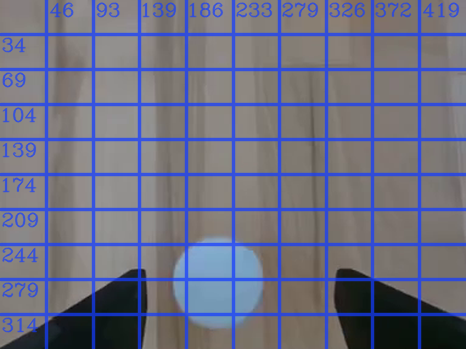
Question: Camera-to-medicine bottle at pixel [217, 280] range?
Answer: 115 millimeters or so.

